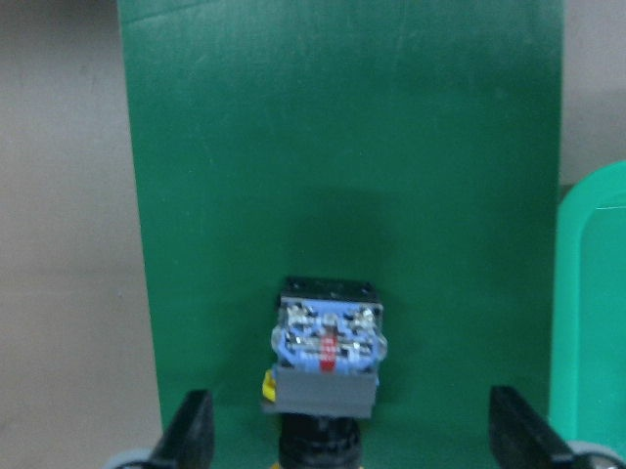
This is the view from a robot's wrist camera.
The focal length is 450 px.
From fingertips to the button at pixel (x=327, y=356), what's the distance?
Something like 0.027 metres.
